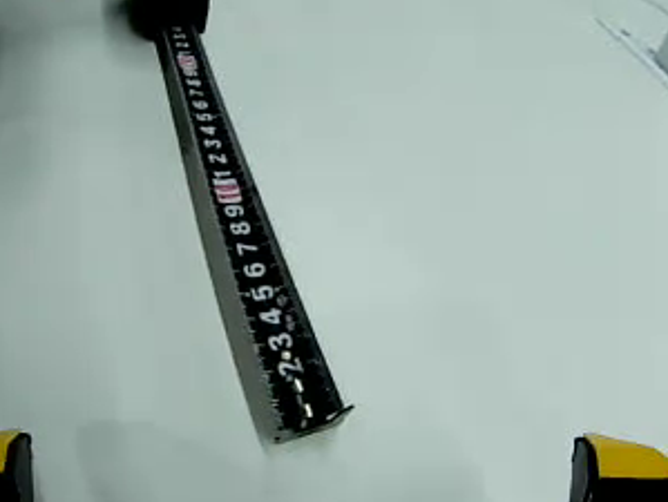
**Question:** how far away is the spot at pixel (405, 79) from the camera in this shot
[cm] Just the number.
**Answer:** 26.8

**Question:** Work out how far the spot at pixel (383, 137) is from the spot at pixel (54, 81). [cm] Just the number.
**Answer:** 19.1

**Question:** Find the real distance, not the image one, between the spot at pixel (405, 79) and the spot at pixel (374, 471). [cm] Just the number.
**Answer:** 21.6

**Question:** The spot at pixel (530, 123): less than 50 cm from camera? (yes/no)
**Answer:** yes

**Question:** quick q: the spot at pixel (602, 398) farther from cam than the spot at pixel (374, 471)? (yes/no)
**Answer:** yes

**Question:** what is distance between the spot at pixel (602, 398) and the spot at pixel (414, 70)
[cm] Just the number.
**Answer:** 21.3

**Question:** Which sits closer to the camera, the spot at pixel (383, 137) or the spot at pixel (414, 70), in this frame?
**Answer:** spot at pixel (383, 137)

